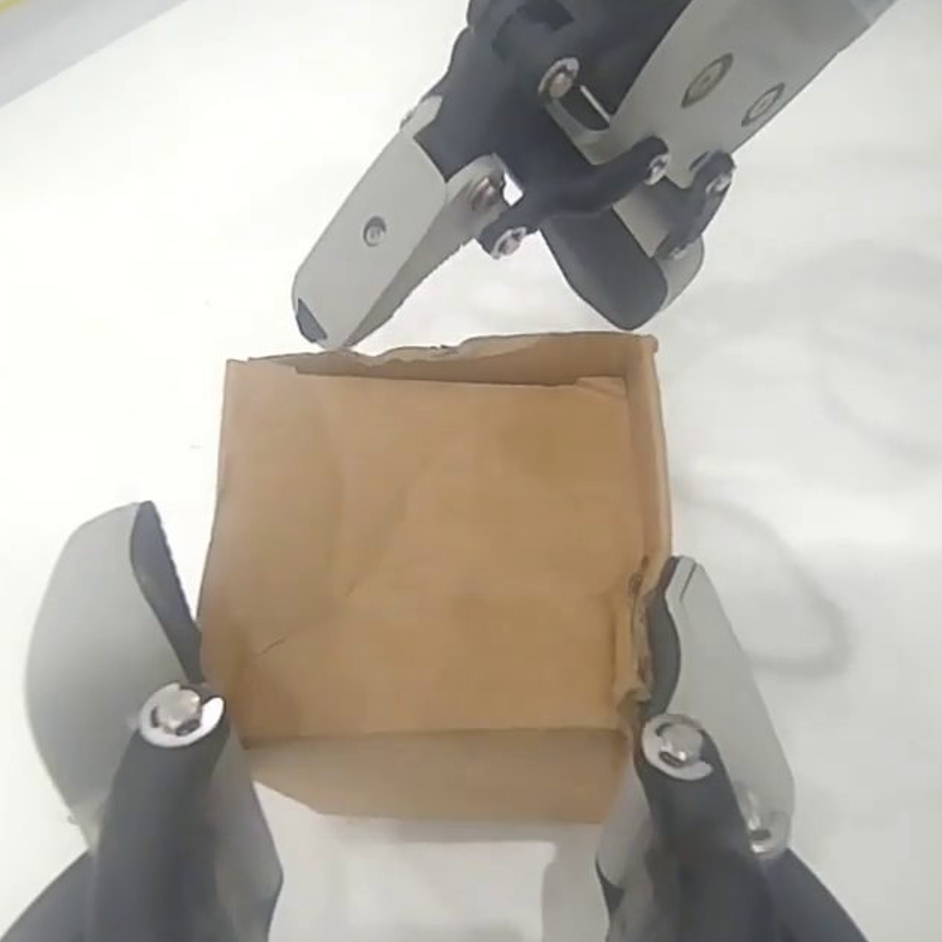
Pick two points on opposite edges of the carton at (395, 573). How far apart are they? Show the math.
True size: about 8.0 cm
Opposite edges: (203, 569), (655, 580)
Apparent size = sqrt((655 - 203)^2 + (580 - 569)^2) = 452 px
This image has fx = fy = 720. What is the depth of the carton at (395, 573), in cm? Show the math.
Depth = focal length * true size / apparent size = 720 * 8.0 / 452 = 12.7 cm
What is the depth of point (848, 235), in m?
0.269
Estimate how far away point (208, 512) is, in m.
0.245
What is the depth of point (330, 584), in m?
0.125
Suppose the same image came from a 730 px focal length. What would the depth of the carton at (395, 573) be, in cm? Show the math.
Depth = focal length * true size / apparent size = 730 * 8.0 / 452 = 12.9 cm
